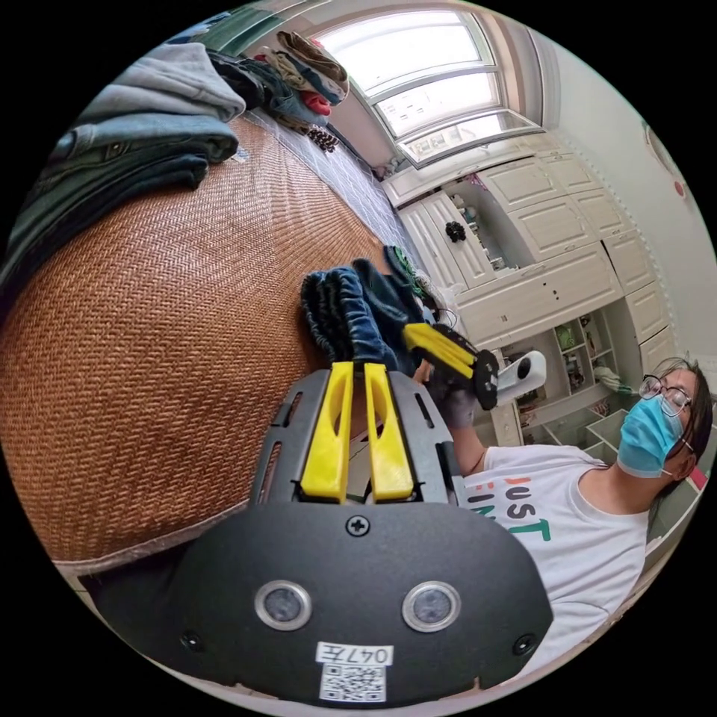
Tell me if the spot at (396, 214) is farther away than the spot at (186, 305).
Yes.
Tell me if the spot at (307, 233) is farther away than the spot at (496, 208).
No.
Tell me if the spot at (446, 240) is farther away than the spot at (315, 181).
Yes.
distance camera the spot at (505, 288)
1.77m.
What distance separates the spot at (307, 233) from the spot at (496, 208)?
2.73m.
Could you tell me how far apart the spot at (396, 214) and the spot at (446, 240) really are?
0.78m.
